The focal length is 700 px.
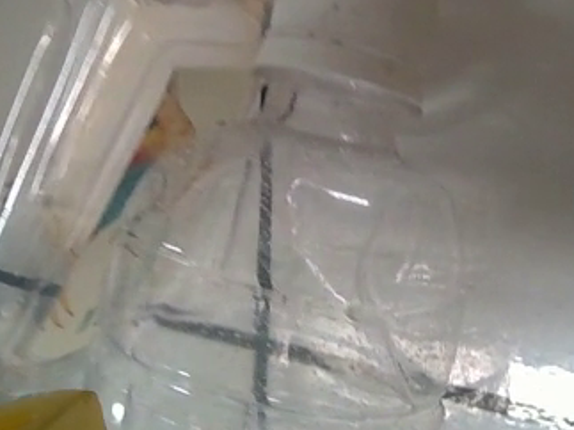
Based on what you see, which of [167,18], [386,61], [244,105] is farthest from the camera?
[244,105]

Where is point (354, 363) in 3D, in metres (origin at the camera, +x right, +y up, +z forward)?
(0.016, -0.034, 0.163)

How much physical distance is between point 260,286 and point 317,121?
44mm

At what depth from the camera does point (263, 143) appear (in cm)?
16.6

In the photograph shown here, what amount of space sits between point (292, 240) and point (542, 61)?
7.0 centimetres

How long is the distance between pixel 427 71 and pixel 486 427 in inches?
2.99

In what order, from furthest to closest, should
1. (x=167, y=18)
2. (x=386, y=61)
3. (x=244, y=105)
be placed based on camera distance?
(x=244, y=105)
(x=386, y=61)
(x=167, y=18)

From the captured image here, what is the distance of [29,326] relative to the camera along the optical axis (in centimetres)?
15.0

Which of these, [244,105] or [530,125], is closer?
[530,125]

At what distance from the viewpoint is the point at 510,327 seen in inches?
5.59

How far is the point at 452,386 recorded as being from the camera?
15.1cm

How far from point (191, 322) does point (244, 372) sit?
0.019m

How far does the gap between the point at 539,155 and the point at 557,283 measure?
26 mm

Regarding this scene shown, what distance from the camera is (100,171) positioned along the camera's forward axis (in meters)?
0.133

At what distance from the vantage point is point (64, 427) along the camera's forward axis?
87mm

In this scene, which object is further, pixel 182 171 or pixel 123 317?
pixel 123 317

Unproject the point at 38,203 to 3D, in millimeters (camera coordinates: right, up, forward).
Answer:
(-45, 2, 134)

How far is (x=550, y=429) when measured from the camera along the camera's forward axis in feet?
0.463

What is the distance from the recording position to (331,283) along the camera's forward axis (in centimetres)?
16.3

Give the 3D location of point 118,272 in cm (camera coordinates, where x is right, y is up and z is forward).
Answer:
(-3.8, -1.3, 16.5)

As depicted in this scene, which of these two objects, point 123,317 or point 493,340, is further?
point 123,317

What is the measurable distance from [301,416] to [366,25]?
9.4cm

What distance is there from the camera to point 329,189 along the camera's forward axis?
15.9 centimetres
